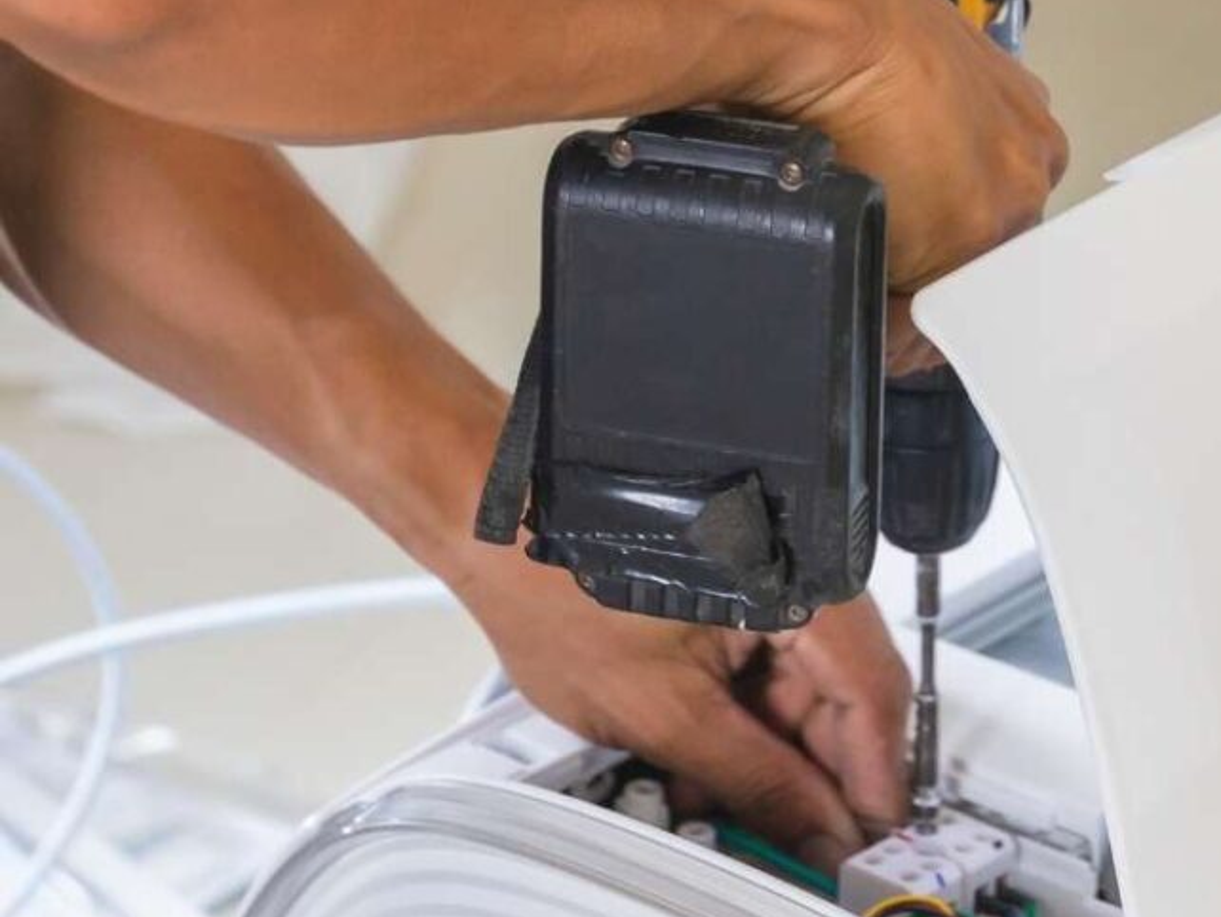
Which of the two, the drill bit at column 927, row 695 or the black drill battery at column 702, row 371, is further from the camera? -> That would be the drill bit.
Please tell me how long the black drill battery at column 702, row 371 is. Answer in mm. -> Maybe 110 mm.
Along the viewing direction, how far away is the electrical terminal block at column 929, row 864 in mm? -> It's roughly 1147 mm from the lens.
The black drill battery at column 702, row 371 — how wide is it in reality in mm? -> roughly 77 mm
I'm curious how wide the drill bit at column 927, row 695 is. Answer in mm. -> Around 7 mm, I'd say.
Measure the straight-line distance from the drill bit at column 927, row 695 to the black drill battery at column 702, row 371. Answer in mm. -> My estimate is 205 mm.
